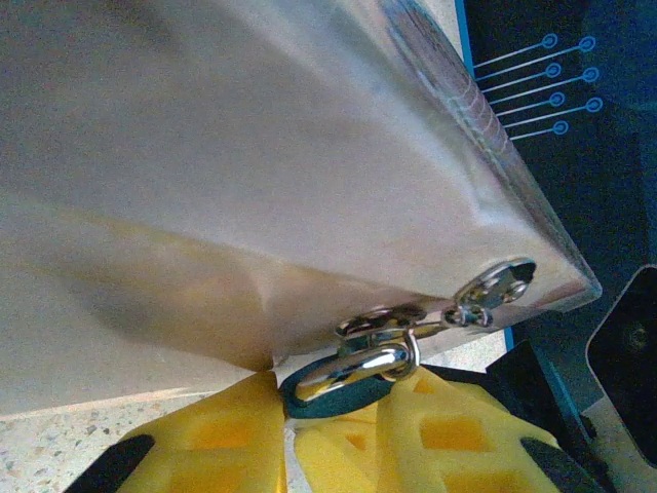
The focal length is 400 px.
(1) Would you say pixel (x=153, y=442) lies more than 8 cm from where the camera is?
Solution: No.
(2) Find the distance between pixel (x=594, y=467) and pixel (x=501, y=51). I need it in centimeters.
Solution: 55.9 cm.
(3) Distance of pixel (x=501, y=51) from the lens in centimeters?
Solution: 54.7 cm.
